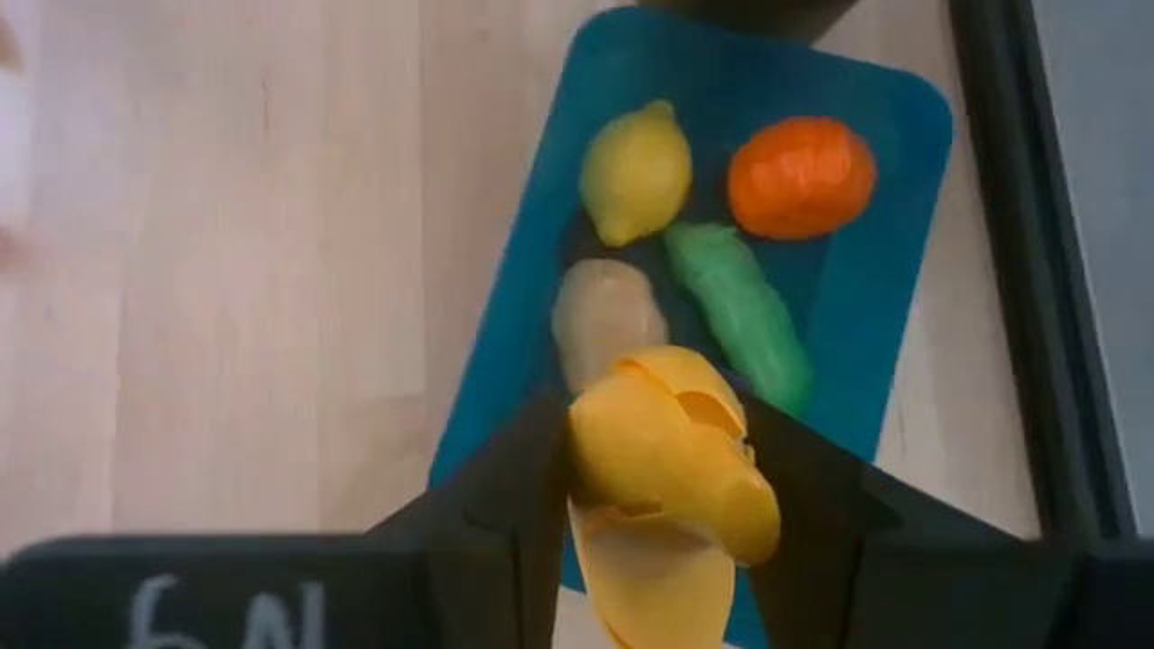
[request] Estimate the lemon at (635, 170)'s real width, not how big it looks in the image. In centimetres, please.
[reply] 4.4 centimetres
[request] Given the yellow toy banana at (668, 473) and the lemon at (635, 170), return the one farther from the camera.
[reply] the lemon
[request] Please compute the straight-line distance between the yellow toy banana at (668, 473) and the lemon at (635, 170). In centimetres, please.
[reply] 15.8 centimetres
